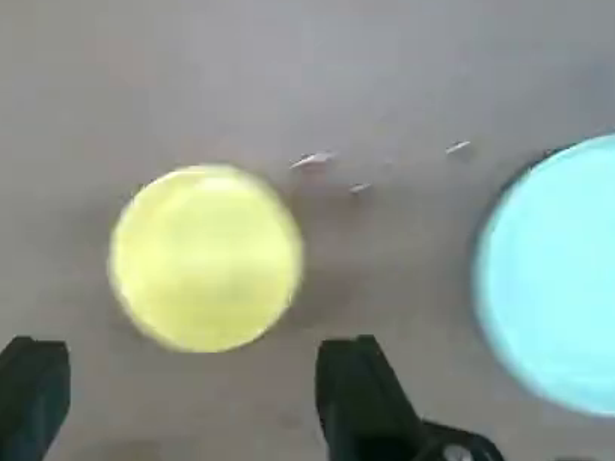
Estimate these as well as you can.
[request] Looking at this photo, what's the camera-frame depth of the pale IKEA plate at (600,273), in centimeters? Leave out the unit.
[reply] 38.3
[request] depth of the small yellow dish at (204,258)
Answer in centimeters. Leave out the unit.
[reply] 40.8
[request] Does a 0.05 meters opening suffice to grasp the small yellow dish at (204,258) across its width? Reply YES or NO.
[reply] NO
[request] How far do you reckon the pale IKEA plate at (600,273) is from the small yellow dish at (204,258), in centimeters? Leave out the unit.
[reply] 26.5
